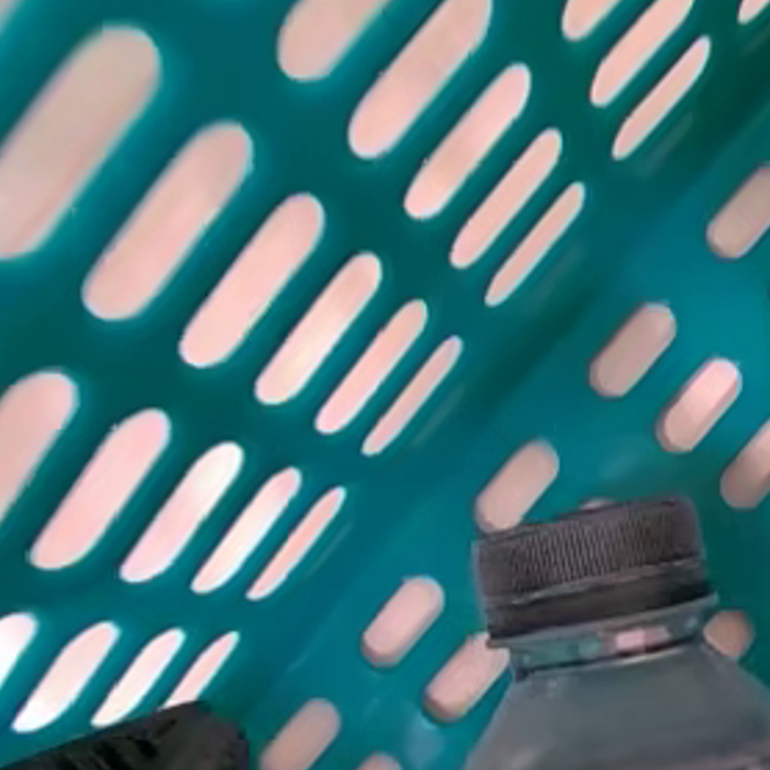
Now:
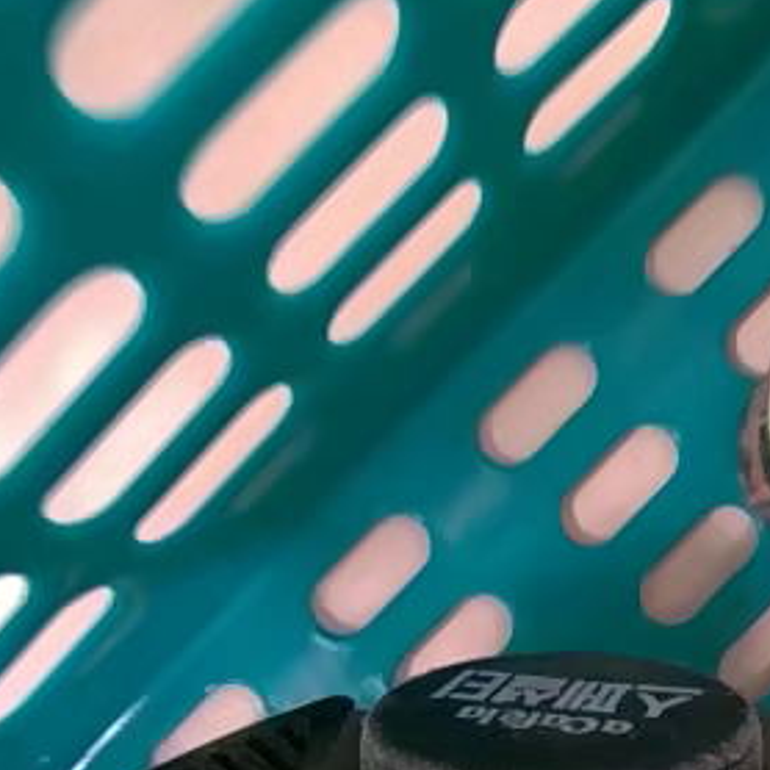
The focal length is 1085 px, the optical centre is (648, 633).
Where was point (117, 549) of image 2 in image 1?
[352, 459]
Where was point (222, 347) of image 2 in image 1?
[423, 306]
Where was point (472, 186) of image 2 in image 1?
[578, 187]
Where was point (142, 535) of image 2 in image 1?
[366, 450]
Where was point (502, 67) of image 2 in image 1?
[596, 101]
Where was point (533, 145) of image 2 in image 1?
[619, 153]
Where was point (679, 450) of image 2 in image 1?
[742, 376]
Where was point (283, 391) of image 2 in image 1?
[456, 342]
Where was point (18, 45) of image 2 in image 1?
[340, 122]
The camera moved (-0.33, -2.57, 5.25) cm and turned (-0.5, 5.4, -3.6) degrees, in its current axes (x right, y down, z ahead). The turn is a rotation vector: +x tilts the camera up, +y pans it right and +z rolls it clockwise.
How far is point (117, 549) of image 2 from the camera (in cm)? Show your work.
Match in image 1: (352, 459)
Lens distortion: small
With the camera's turn undone = (352, 459) rotated by (0.5, -5.4, 3.6) degrees = (251, 422)
Shift in x = 251 - 117 = 134 px
Pixels from centre = 251 - 648 = -397 px
Depth = (focal length * move right - pixels from centre * move ahead) / shift = (1085 * (-0.33) - (-397) * 5.25) / 134 = (-358.05 - (-2084.25)) / 134 = 1726.2 / 134 = 12.9 cm
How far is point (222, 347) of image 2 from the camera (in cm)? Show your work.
Match in image 1: (423, 306)
Lens distortion: small
With the camera's turn undone = (423, 306) rotated by (0.5, -5.4, 3.6) degrees = (335, 271)
Shift in x = 335 - 222 = 113 px
Pixels from centre = 335 - 648 = -313 px
Depth = (focal length * move right - pixels from centre * move ahead) / shift = (1085 * (-0.33) - (-313) * 5.25) / 113 = (-358.05 - (-1643.25)) / 113 = 1285.2 / 113 = 11.4 cm
